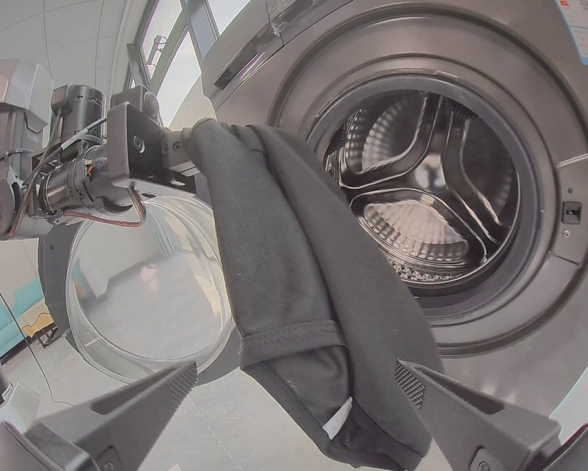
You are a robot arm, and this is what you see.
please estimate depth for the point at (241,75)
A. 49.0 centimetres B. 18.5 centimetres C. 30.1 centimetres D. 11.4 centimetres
C

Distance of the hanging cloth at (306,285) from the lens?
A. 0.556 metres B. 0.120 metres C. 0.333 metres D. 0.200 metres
B

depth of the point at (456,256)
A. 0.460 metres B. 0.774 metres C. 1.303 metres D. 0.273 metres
A

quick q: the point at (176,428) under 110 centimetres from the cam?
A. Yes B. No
A

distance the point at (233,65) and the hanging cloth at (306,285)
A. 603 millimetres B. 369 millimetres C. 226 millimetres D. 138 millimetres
B

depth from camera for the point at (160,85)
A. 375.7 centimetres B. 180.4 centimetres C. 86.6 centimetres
B

